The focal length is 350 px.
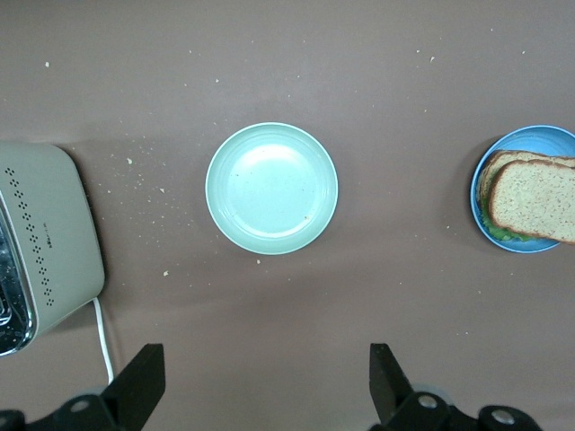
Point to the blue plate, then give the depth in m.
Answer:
(526, 137), 0.539 m

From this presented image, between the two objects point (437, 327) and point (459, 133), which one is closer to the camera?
point (459, 133)

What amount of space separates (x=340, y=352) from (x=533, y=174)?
407 millimetres

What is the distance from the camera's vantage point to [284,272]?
22.18 inches

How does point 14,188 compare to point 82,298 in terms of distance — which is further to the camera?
point 82,298

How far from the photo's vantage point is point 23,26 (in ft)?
1.620

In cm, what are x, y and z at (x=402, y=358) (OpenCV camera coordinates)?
(19.2, 23.9, 59.4)

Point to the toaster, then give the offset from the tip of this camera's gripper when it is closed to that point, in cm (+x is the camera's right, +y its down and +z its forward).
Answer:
[45, 242], offset (-28.4, -3.4, 25.0)

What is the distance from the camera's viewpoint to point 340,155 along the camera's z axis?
21.12 inches

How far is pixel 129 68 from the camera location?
0.507 meters

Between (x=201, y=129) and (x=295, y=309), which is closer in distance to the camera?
(x=201, y=129)

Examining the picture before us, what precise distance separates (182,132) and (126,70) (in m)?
0.119

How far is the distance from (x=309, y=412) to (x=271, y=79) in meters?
0.557

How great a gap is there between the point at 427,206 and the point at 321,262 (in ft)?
0.627

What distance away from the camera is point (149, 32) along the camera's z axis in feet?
1.640

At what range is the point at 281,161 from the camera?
529 mm

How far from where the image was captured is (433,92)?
526mm

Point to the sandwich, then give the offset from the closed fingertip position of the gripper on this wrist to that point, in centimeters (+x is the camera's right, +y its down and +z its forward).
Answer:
[535, 200], offset (36.8, -9.0, 34.0)

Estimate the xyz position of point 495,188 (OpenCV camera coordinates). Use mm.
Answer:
(301, -46, 508)

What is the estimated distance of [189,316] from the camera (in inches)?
22.46
